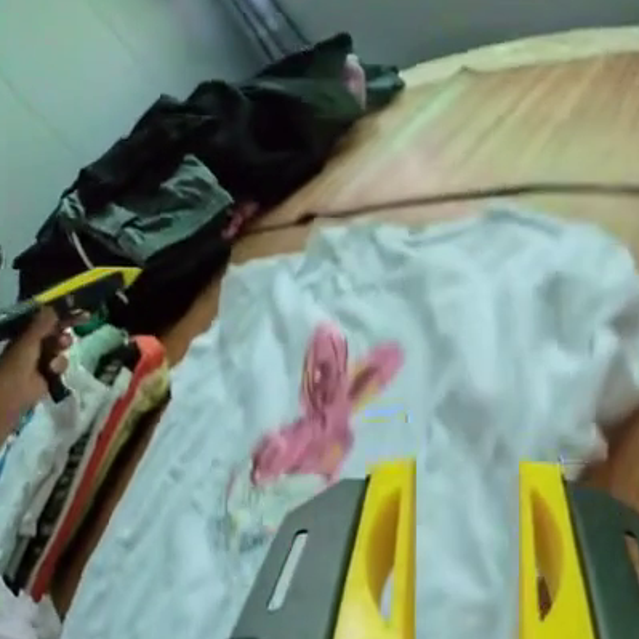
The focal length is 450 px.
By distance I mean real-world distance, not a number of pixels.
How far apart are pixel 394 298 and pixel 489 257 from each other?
11.3 centimetres

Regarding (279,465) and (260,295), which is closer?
(279,465)

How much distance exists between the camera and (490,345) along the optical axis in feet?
1.12

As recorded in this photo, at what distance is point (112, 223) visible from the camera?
1.02 m

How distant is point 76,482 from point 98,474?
3.9 centimetres

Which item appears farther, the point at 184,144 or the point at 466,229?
the point at 184,144

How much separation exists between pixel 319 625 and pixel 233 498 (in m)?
0.41

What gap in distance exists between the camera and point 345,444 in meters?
0.39

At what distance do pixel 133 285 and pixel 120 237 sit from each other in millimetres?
126

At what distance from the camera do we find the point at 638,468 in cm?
22.9

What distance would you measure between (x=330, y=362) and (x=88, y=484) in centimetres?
46.4

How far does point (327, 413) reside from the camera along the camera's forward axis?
1.443 ft

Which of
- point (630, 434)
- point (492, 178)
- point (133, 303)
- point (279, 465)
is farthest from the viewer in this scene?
point (133, 303)

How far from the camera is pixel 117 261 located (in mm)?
968

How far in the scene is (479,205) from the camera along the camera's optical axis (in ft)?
1.88

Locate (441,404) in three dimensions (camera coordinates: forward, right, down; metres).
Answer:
(0.359, 0.100, 0.068)

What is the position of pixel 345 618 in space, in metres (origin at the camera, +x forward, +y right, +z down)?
(0.065, 0.002, 0.050)

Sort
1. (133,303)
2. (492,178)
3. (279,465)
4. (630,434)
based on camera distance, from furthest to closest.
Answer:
(133,303) > (492,178) > (279,465) > (630,434)

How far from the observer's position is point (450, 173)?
691 mm

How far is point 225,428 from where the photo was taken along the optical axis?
543 mm

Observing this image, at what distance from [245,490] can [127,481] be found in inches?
11.92

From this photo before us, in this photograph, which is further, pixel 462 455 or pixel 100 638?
pixel 100 638

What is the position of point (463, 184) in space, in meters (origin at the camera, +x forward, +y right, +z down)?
(0.639, 0.192, -0.203)
